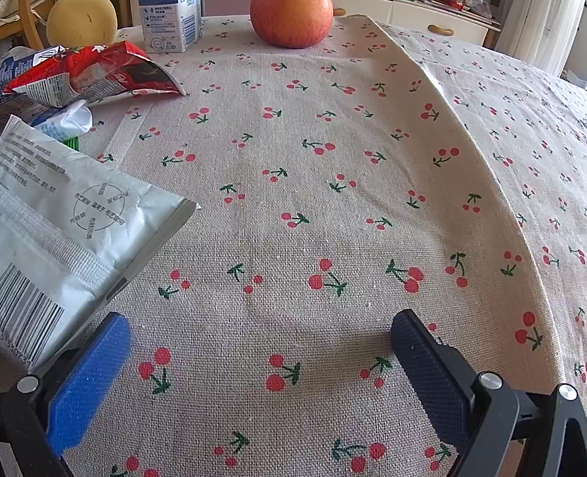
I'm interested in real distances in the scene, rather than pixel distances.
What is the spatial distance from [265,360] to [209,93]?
179 millimetres

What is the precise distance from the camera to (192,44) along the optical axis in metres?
0.257

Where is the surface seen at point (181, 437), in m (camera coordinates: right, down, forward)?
(-0.037, 0.069, 0.089)

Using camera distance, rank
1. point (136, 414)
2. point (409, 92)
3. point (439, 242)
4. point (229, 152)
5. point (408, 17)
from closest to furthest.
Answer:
1. point (136, 414)
2. point (439, 242)
3. point (229, 152)
4. point (409, 92)
5. point (408, 17)

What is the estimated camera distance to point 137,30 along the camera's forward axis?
285 mm

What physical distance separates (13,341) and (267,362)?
0.311 ft

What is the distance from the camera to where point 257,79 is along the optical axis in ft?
0.711

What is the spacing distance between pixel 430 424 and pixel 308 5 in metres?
0.298

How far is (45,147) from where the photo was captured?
113 mm

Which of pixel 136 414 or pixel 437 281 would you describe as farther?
pixel 437 281

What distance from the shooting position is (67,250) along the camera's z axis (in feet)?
0.308

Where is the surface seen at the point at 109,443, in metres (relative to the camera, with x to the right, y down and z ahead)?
(-0.064, 0.075, 0.083)

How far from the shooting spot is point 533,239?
0.501ft

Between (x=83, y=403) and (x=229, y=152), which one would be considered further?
(x=229, y=152)

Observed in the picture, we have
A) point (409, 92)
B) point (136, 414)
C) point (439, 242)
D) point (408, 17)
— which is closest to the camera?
point (136, 414)

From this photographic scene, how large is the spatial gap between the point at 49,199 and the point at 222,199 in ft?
0.265

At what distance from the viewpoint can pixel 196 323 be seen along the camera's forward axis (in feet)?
0.374

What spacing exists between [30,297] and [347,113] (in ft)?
0.663

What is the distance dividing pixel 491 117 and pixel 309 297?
23.4cm

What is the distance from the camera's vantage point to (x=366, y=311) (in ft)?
0.404

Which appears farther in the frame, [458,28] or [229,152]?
[458,28]

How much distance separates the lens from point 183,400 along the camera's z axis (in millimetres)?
97

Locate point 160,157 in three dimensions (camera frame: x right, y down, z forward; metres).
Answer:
(-0.073, -0.045, 0.162)
